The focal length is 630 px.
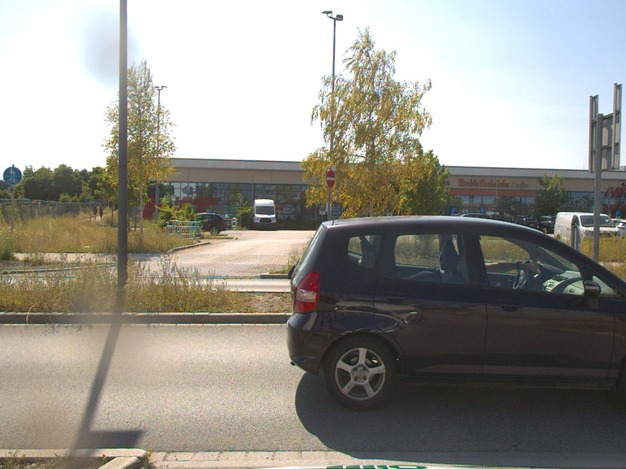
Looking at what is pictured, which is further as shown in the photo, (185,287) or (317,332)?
(185,287)

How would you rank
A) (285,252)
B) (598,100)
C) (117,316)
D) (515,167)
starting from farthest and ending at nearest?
1. (515,167)
2. (598,100)
3. (117,316)
4. (285,252)

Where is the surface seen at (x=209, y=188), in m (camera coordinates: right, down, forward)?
(-11.09, -4.69, 68.12)

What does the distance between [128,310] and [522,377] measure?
5700mm

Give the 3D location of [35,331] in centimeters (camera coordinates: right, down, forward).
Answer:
(-345, 115, 804)

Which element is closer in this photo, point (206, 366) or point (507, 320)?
point (507, 320)

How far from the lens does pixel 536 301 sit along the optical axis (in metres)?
5.07

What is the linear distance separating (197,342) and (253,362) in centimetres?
240

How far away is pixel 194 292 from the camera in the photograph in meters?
9.68

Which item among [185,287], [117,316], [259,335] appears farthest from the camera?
[185,287]

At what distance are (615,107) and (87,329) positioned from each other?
13535mm

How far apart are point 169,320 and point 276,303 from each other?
3934 mm

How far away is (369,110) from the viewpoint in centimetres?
2280

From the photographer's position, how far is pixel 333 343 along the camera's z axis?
5.05 metres

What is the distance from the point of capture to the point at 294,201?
68839 millimetres

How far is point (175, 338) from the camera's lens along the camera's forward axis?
7757 millimetres

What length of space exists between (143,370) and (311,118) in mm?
18276

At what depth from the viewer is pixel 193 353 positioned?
6995 mm

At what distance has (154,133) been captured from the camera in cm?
2446

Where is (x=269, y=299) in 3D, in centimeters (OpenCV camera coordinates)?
(-35, 49, 507)

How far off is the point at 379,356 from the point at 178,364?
244cm

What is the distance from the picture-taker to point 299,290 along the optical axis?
199 inches

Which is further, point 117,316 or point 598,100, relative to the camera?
point 598,100
